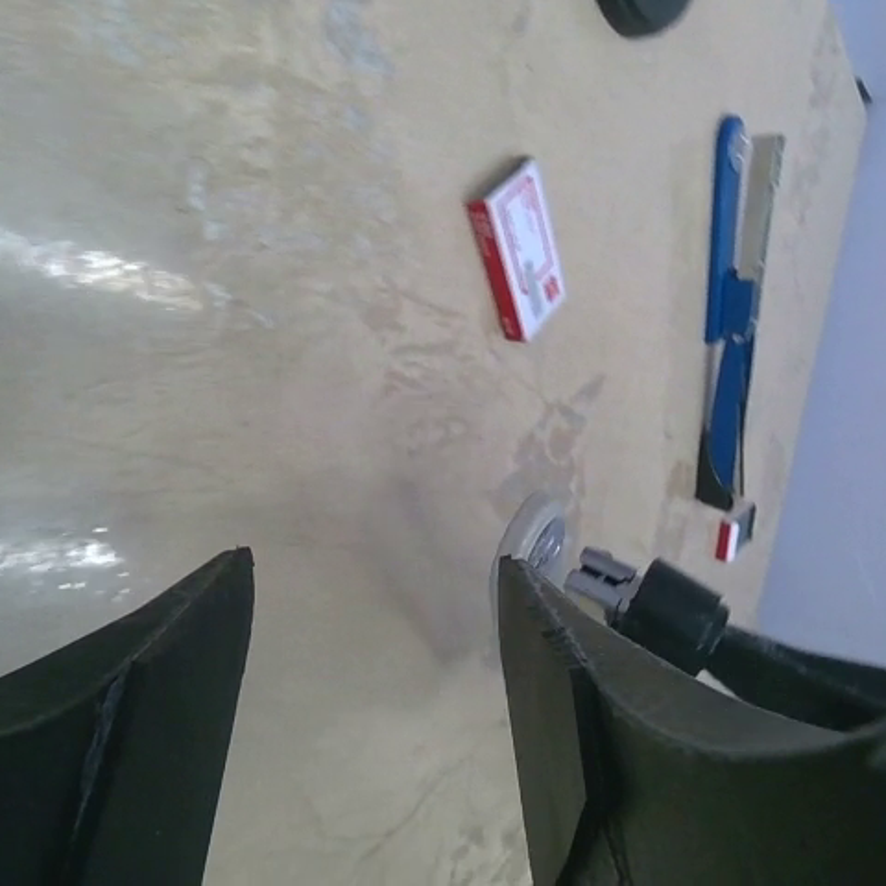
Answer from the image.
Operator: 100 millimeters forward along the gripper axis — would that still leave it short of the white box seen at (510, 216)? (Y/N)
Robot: Y
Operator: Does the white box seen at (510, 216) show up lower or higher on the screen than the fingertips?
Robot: In the camera image, the white box seen at (510, 216) appears higher than the fingertips.
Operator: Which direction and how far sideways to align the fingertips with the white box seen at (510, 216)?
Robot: 49 millimeters to the right to line up with the white box seen at (510, 216).
